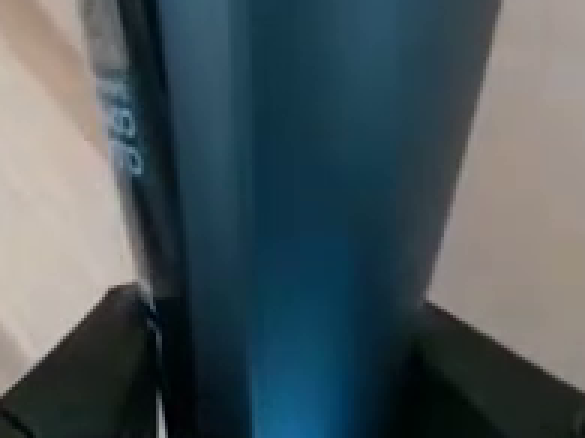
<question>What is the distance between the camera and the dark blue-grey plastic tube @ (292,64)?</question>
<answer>2.8 inches.</answer>
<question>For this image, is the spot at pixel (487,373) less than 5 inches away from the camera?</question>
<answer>Yep</answer>
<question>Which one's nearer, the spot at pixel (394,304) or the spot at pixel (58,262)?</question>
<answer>The spot at pixel (394,304), by the look of it.</answer>
